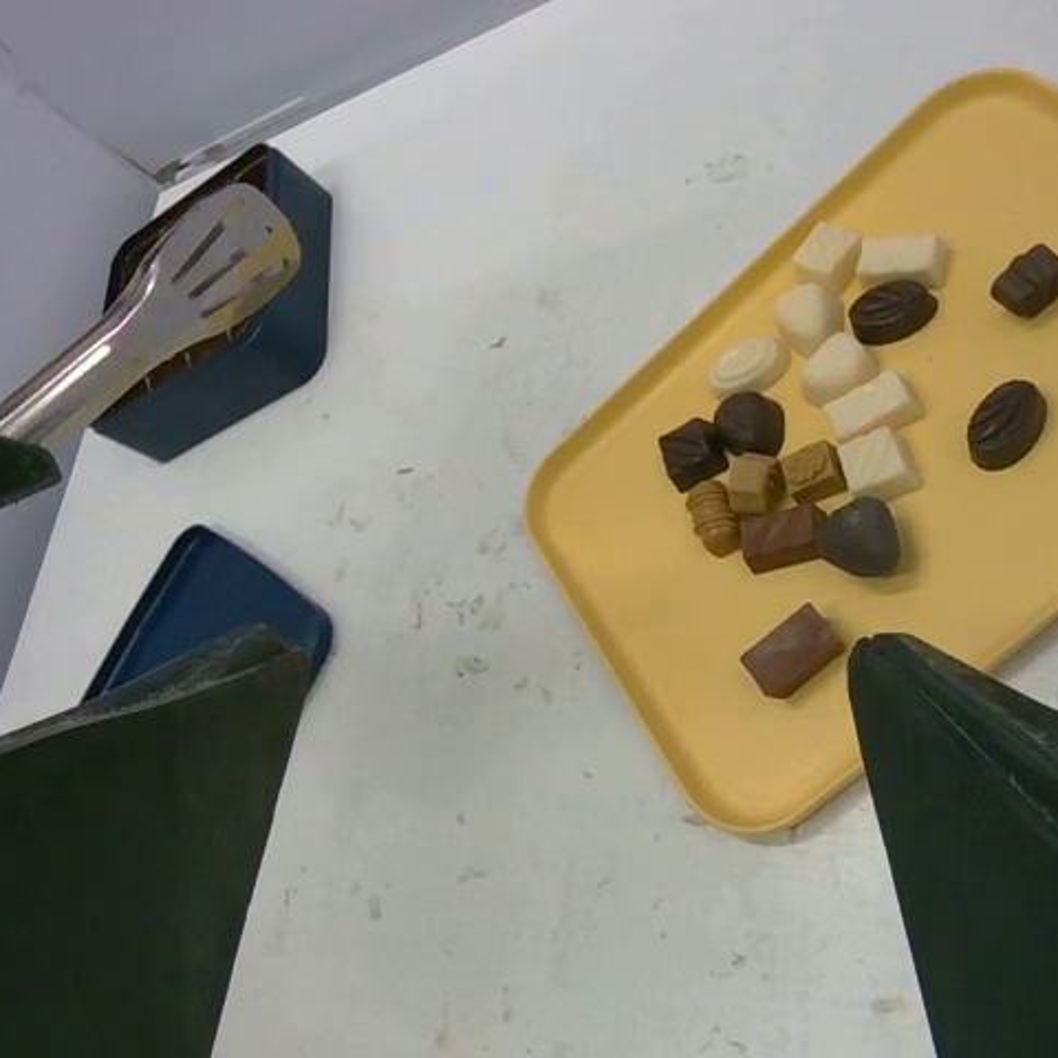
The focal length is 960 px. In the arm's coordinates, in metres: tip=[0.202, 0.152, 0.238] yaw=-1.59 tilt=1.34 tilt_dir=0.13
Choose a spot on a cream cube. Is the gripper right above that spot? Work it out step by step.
Cream cube: at (880, 472)
Going straight down, the gripper lands at: (947, 818)
Error right in the image ~ -0.003 m
Error up in the image ~ 0.131 m
Image right, in the arm's axes = (cos(yaw), sin(yaw)) = (cos(-1.59), sin(-1.59)) = (-0.019, -1.000)
Image up, in the arm's axes = (-sin(yaw), cos(yaw)) = (1.000, -0.019)
Move = error right * image right + error up * image up = -0.003 * (-0.019, -1.000) + 0.131 * (1.000, -0.019) = (0.131, 0.001) m
Goal = tip + move = (0.202, 0.152) + (0.131, 0.001) = (0.333, 0.153) m
Distance to move = sqrt(0.131**2 + 0.001**2) = 0.131 m
Lined up (within 0.02 m)? 0.131 >= 0.02, so no
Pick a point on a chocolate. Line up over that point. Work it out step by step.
Chocolate: at (1008, 417)
Going straight down, the gripper lands at: (947, 818)
Error right in the image ~ 0.047 m
Error up in the image ~ 0.141 m
Image right, in the arm's axes = (cos(yaw), sin(yaw)) = (cos(-1.59), sin(-1.59)) = (-0.019, -1.000)
Image up, in the arm's axes = (-sin(yaw), cos(yaw)) = (1.000, -0.019)
Move = error right * image right + error up * image up = 0.047 * (-0.019, -1.000) + 0.141 * (1.000, -0.019) = (0.140, -0.050) m
Goal = tip + move = (0.202, 0.152) + (0.140, -0.050) = (0.342, 0.102) m
Distance to move = sqrt(0.140**2 + (-0.050)**2) = 0.149 m
Lined up before the move (within 0.02 m)? 0.149 >= 0.02, so no
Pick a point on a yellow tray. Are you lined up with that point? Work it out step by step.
Yellow tray: at (1008, 170)
Going straight down, the gripper lands at: (947, 818)
Error right in the image ~ 0.067 m
Error up in the image ~ 0.266 m
Image right, in the arm's axes = (cos(yaw), sin(yaw)) = (cos(-1.59), sin(-1.59)) = (-0.019, -1.000)
Image up, in the arm's axes = (-sin(yaw), cos(yaw)) = (1.000, -0.019)
Move = error right * image right + error up * image up = 0.067 * (-0.019, -1.000) + 0.266 * (1.000, -0.019) = (0.265, -0.072) m
Goal = tip + move = (0.202, 0.152) + (0.265, -0.072) = (0.467, 0.080) m
Distance to move = sqrt(0.265**2 + (-0.072)**2) = 0.275 m
Lined up (within 0.02 m)? 0.275 >= 0.02, so no
